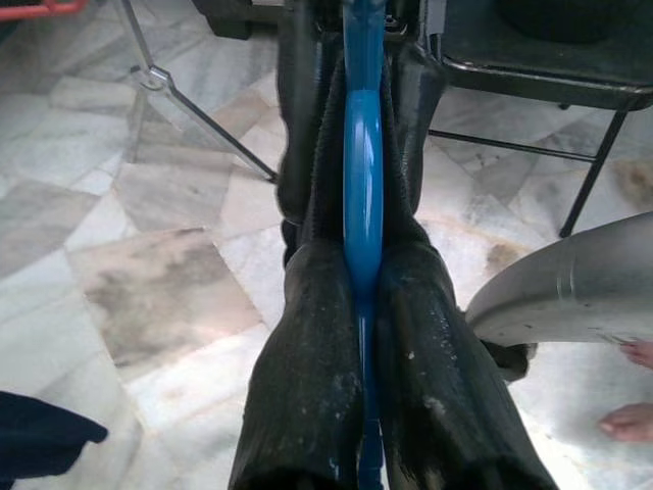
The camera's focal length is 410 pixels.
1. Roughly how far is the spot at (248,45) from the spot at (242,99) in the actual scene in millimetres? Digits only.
231
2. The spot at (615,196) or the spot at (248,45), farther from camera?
spot at (248,45)
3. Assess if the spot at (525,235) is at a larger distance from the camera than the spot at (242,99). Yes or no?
no
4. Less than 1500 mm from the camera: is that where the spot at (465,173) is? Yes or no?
yes
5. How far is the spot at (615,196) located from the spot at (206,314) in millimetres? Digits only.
1028
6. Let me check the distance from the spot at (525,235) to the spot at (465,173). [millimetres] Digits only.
211
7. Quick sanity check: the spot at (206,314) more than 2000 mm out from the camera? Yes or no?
no
